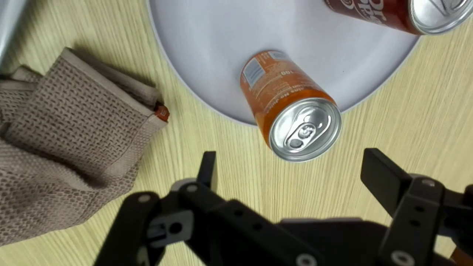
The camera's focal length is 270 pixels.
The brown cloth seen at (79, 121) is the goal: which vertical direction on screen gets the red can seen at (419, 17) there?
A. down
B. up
A
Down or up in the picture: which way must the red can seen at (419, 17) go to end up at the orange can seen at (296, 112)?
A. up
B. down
B
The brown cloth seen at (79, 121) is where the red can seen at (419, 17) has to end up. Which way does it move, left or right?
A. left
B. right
A
